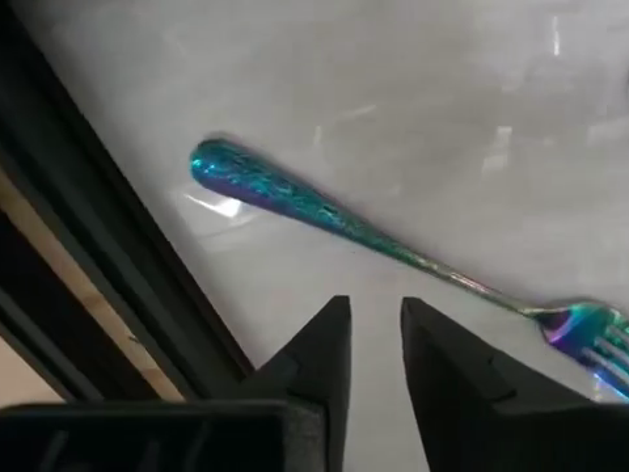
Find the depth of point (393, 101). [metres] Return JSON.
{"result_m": 0.113}
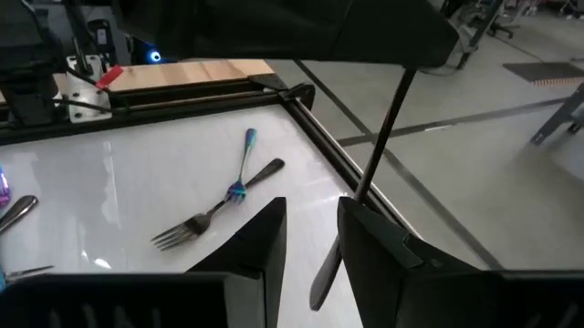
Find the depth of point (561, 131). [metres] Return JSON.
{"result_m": 2.521}
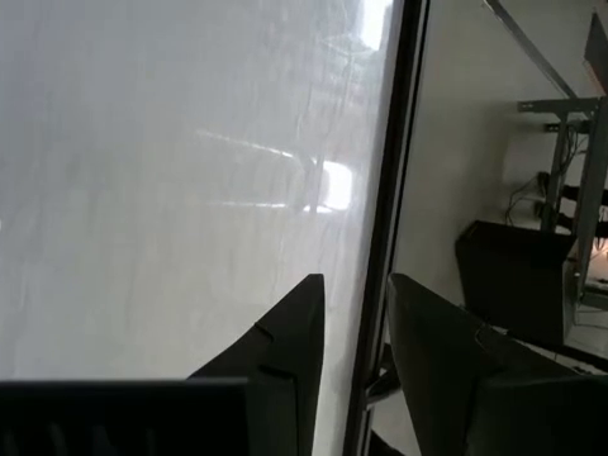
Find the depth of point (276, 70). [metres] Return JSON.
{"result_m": 0.284}
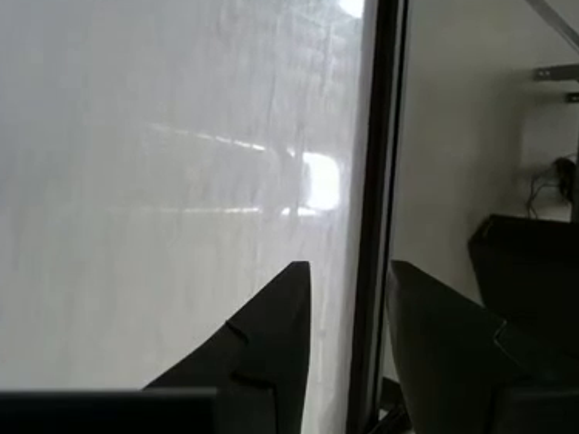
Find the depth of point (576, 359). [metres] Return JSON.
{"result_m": 2.333}
